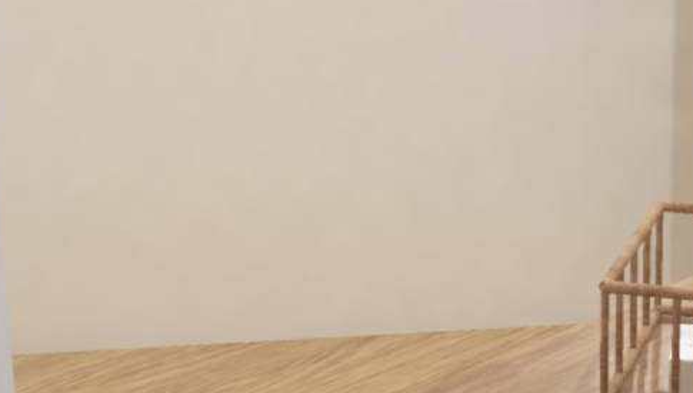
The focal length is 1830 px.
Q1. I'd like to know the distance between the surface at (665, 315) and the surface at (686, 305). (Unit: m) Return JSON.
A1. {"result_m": 0.03}

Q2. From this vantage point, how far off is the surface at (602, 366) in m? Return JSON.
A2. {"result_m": 1.23}

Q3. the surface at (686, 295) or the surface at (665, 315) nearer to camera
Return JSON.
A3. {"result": "surface at (686, 295)"}

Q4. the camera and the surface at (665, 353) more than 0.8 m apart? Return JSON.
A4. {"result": true}

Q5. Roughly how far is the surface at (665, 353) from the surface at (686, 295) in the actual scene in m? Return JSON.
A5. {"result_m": 0.15}

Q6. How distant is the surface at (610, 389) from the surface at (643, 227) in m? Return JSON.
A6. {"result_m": 0.14}

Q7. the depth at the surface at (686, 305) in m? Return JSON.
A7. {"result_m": 1.43}

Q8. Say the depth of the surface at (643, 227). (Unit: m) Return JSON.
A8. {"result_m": 1.32}

